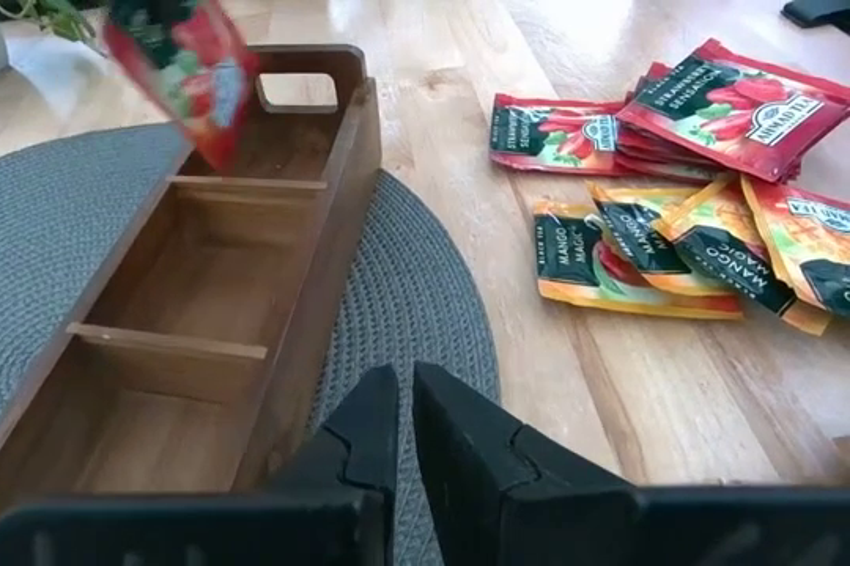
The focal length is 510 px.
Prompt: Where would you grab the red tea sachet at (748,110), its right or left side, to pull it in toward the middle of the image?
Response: left

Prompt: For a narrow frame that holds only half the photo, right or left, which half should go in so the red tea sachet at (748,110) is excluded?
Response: left

